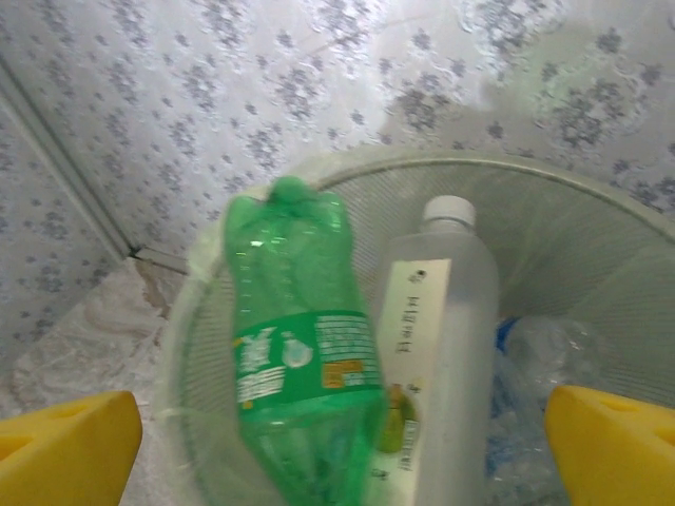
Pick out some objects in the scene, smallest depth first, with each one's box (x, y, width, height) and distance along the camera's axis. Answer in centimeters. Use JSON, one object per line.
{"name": "green plastic bottle", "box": [225, 177, 162, 329], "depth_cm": 14.3}
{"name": "white plastic bottle", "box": [367, 196, 131, 310], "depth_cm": 19.7}
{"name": "clear plastic bottle", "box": [497, 315, 112, 96], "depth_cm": 26.1}
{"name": "mesh trash bin", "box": [155, 149, 520, 357], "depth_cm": 26.1}

